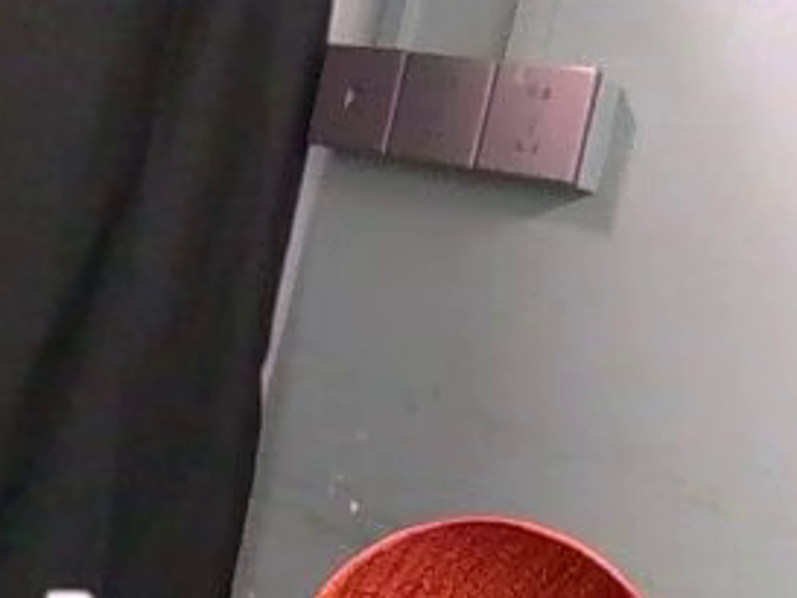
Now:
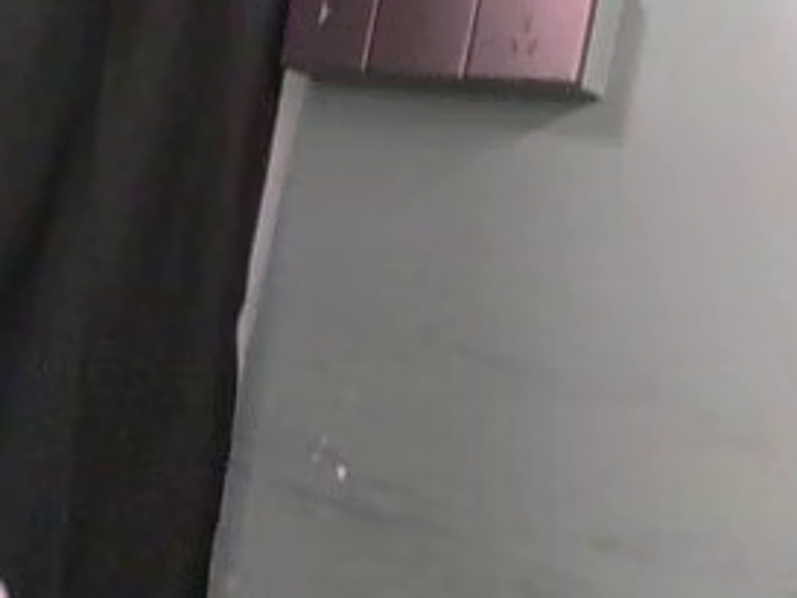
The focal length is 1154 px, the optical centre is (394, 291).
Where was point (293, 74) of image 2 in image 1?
[318, 148]
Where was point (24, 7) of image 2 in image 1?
[85, 90]
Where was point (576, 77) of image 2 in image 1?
[573, 176]
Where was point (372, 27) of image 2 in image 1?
[392, 115]
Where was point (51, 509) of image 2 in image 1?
[94, 530]
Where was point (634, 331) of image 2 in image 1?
[616, 401]
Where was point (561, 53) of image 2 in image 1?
[560, 155]
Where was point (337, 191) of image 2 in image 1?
[356, 253]
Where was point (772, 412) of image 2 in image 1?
[731, 482]
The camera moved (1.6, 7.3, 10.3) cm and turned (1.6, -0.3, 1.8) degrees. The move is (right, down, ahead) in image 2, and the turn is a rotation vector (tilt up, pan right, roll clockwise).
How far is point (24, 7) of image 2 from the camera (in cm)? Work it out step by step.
In image 1: (85, 90)
Lens distortion: small
Corrected for the turn = (85, 90) rotated by (-1.6, 0.3, -1.8) degrees = (87, 133)
Disparity in y = 133 - 7 = 126 px
Pixels from centre = 133 - 291 = -158 px
Depth = (focal length * move down - pixels from centre * move ahead) / disparity = (1154 * 7.3 - (-158) * 10.3) / 126 = (8424.2 - (-1627.4)) / 126 = 10051.6 / 126 = 79.8 cm
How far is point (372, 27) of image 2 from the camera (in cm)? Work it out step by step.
In image 1: (392, 115)
Lens distortion: small
Corrected for the turn = (392, 115) rotated by (-1.6, 0.3, -1.8) degrees = (393, 148)
Disparity in y = 148 - 27 = 121 px
Pixels from centre = 148 - 291 = -143 px
Depth = (focal length * move down - pixels from centre * move ahead) / disparity = (1154 * 7.3 - (-143) * 10.3) / 121 = (8424.2 - (-1472.9)) / 121 = 9897.1 / 121 = 81.8 cm
